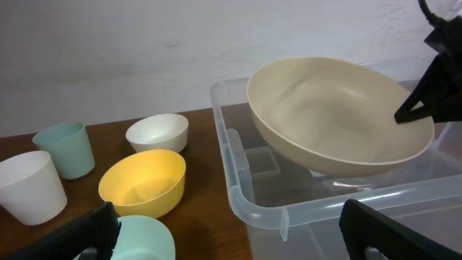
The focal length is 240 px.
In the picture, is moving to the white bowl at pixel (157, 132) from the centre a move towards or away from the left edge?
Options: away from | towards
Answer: towards
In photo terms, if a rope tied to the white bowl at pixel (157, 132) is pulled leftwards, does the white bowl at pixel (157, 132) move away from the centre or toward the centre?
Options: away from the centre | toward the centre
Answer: away from the centre
